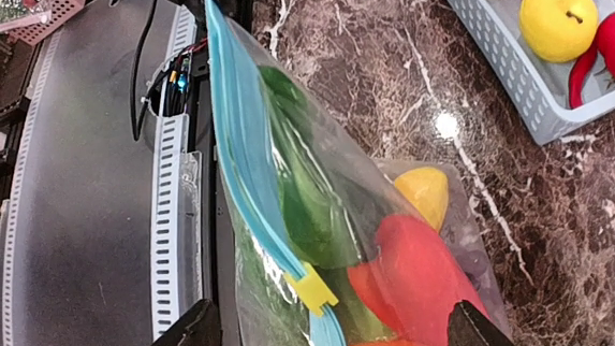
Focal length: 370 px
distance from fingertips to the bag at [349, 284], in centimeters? 1.6 centimeters.
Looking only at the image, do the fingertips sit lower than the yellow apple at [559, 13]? Yes.
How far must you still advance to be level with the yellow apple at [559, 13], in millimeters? Roughly 222 millimeters ahead of the tips.
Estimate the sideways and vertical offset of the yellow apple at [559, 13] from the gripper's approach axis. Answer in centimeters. You'd move 19.3 centimeters to the right and 6.8 centimeters up.
